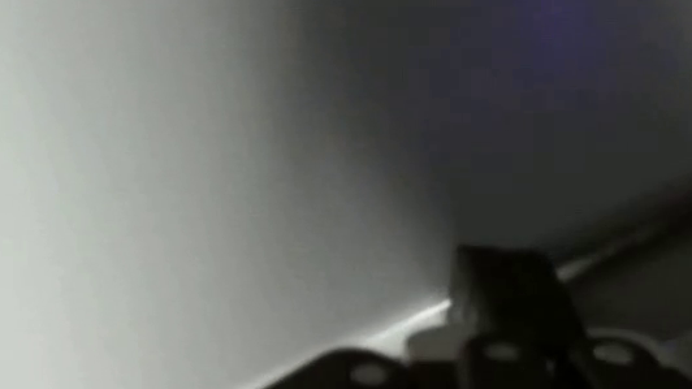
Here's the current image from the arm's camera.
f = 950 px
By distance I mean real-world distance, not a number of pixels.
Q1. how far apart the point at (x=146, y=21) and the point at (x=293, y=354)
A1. 10.4 centimeters

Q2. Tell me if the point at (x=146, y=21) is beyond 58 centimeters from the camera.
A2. no

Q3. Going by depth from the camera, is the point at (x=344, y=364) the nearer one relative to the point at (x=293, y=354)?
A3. yes

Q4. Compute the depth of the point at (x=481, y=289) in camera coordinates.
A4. 15.1 centimeters

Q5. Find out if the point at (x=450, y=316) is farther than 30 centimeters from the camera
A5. no

